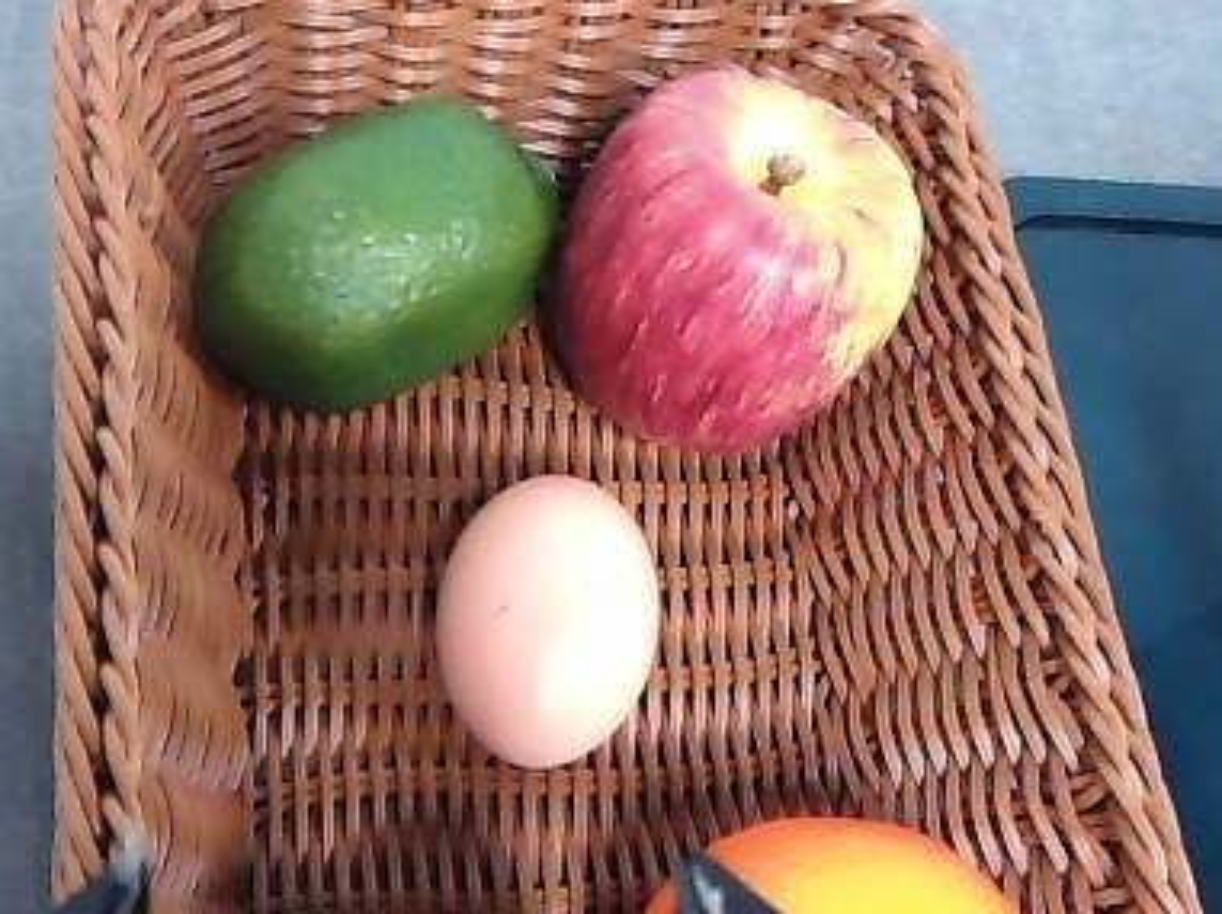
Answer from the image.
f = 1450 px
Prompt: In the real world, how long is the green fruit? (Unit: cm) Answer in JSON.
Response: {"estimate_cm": 7.9}

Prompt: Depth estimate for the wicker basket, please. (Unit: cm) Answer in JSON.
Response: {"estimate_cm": 31.2}

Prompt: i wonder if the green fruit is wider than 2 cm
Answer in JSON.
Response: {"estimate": true}

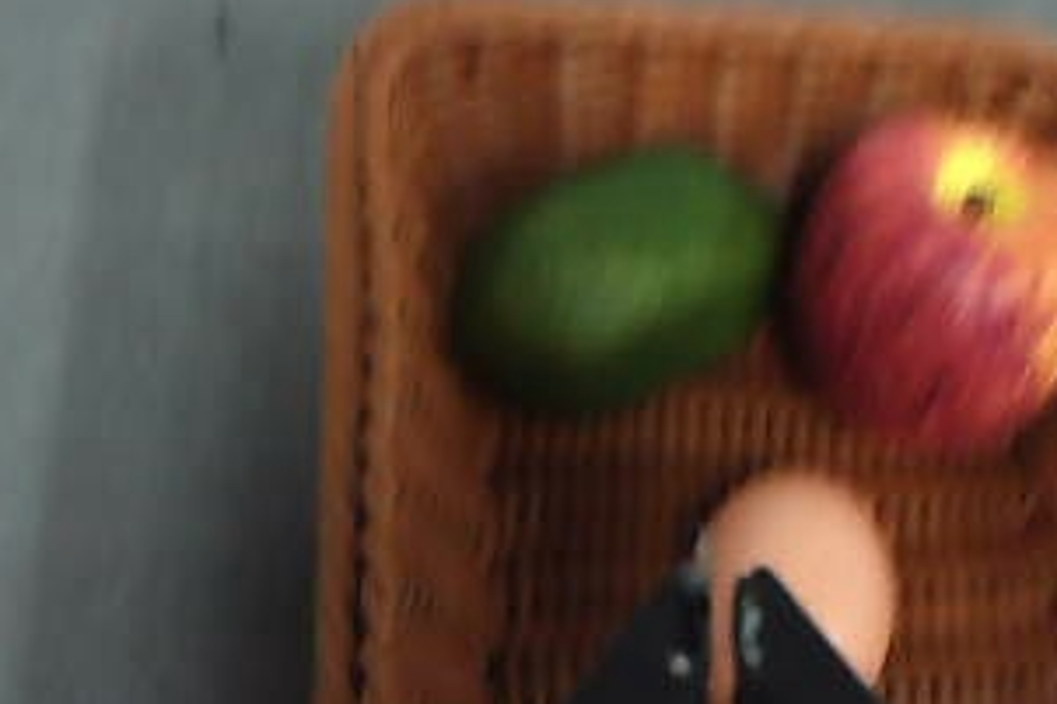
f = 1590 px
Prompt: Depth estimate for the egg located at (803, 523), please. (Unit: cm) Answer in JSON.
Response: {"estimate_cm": 32.7}

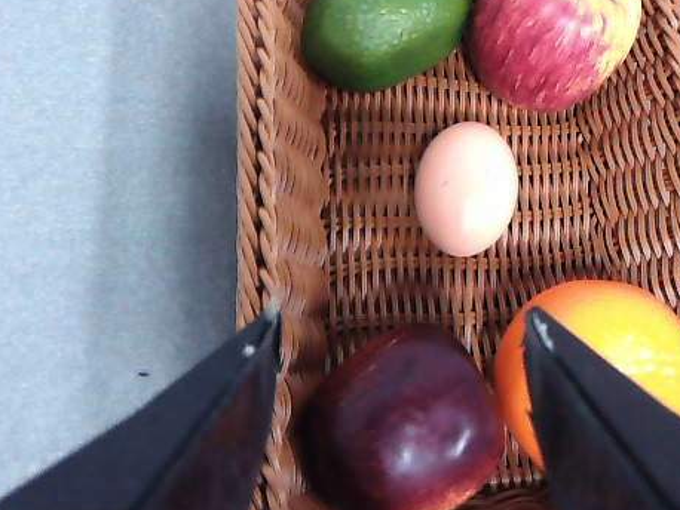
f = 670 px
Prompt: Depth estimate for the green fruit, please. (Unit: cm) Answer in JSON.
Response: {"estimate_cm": 27.6}

